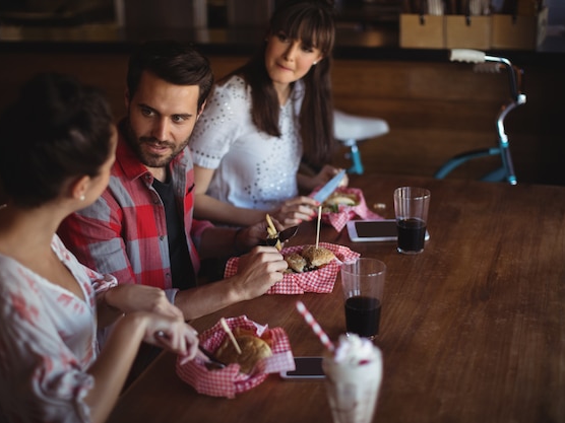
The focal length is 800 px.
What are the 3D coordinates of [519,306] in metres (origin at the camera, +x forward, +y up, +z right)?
(1.77, -0.21, 0.52)

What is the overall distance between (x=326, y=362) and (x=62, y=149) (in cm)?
55

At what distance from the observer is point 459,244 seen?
216 centimetres

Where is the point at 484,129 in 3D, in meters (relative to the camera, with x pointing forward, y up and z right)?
(3.89, 0.40, 0.97)

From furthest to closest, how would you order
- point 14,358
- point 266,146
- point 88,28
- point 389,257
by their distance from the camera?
point 88,28
point 266,146
point 389,257
point 14,358

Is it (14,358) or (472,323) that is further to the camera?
(472,323)

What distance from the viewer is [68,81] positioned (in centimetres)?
135

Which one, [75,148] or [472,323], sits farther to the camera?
[472,323]

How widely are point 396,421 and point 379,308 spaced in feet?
1.05

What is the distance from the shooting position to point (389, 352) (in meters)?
1.57

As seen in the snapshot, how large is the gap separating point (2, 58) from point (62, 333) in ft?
11.9

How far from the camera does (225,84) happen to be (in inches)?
104

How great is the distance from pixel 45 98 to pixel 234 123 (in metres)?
1.33

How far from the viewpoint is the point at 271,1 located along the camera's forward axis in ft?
19.0

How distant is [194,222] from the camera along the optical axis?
2450 millimetres

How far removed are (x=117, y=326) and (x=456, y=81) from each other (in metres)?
2.82

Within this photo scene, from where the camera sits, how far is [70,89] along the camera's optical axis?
1339 millimetres

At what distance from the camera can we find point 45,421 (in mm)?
1320

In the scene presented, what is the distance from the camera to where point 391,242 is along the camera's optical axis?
85.1 inches

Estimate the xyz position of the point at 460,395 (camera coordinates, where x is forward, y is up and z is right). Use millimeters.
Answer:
(1413, -323, 313)

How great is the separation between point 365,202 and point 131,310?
1.10 m

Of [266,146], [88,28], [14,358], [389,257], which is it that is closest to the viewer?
[14,358]

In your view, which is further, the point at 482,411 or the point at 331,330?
the point at 331,330
